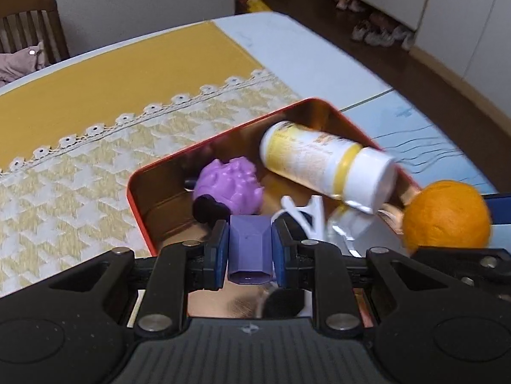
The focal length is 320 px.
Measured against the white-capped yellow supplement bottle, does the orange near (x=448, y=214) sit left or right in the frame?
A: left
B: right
B
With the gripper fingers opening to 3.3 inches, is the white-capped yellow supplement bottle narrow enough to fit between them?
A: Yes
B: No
A
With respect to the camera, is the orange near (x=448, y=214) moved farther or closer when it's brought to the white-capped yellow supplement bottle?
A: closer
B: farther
B
